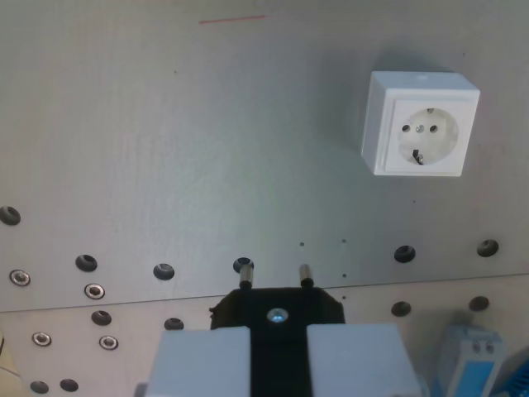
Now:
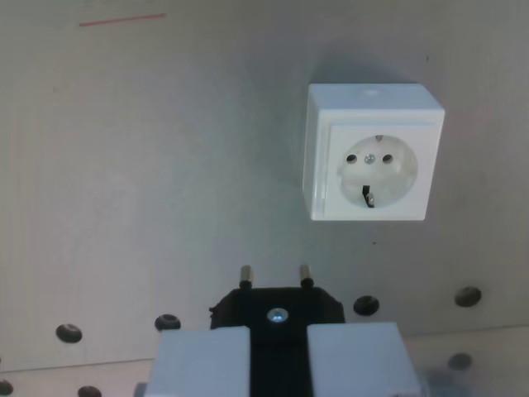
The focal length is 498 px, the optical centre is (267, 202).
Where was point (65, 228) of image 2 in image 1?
[171, 183]
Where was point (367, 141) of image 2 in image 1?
[420, 114]
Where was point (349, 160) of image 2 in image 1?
[404, 129]
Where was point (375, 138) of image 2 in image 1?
[427, 111]
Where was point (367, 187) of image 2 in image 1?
[416, 150]
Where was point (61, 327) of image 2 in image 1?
[157, 266]
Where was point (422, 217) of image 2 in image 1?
[459, 174]
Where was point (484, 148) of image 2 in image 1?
[506, 125]
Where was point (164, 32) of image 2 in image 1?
[264, 29]
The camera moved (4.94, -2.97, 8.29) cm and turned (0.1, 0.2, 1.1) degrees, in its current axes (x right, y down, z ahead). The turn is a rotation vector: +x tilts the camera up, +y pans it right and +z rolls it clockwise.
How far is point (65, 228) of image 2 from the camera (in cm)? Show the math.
In image 1: (171, 183)
Lens distortion: small
With the camera's turn undone = (171, 183) rotated by (-0.1, -0.2, -1.1) degrees = (169, 186)
Parallax in x = 169 - 65 = 104 px
Pixels from centre = 169 - 267 = -98 px
Depth = (focal length × move right - pixels from centre × move ahead) / parallax = (498 × 4.94 - (-98) × 8.29) / 104 = (2460.12 - (-812.42)) / 104 = 3272.54 / 104 = 31.5 cm
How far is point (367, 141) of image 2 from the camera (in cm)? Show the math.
In image 1: (420, 114)
Lens distortion: small
With the camera's turn undone = (420, 114) rotated by (-0.1, -0.2, -1.1) degrees = (416, 112)
Parallax in x = 416 - 367 = 49 px
Pixels from centre = 416 - 267 = 149 px
Depth = (focal length × move right - pixels from centre × move ahead) / parallax = (498 × 4.94 - 149 × 8.29) / 49 = (2460.12 - 1235.21) / 49 = 1224.91 / 49 = 25.0 cm
